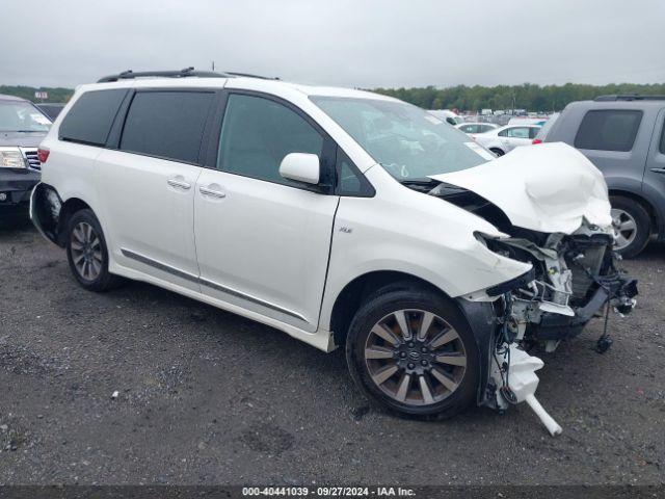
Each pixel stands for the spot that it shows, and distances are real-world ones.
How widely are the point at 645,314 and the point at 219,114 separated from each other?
384 centimetres

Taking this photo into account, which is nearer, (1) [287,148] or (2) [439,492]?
(2) [439,492]

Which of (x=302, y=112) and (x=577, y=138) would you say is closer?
(x=302, y=112)

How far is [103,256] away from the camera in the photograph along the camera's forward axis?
4871 mm

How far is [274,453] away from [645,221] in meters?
5.33

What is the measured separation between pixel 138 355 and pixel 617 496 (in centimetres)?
303

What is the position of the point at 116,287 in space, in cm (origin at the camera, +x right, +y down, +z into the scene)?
(-195, 34, 513)

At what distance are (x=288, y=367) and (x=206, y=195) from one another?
1.28 m

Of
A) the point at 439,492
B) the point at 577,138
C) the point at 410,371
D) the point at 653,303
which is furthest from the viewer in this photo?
the point at 577,138

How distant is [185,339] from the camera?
4246 mm

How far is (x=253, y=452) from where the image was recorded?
2943 mm

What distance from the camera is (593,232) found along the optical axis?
11.2 feet

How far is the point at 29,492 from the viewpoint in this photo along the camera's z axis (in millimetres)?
2627

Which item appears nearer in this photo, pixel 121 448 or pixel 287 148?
pixel 121 448

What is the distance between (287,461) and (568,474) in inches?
54.7

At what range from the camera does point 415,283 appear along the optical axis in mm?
3137

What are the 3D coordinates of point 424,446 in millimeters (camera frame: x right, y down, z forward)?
(487, 1043, 3014)

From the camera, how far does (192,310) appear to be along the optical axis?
189 inches

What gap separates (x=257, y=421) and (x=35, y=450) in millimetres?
1139

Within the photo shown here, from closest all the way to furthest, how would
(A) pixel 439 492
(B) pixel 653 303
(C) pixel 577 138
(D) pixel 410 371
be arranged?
(A) pixel 439 492 < (D) pixel 410 371 < (B) pixel 653 303 < (C) pixel 577 138

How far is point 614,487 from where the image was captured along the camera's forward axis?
8.83 feet

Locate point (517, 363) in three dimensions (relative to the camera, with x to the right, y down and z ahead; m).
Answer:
(1.00, 0.62, 3.08)

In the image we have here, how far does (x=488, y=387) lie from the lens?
307 centimetres
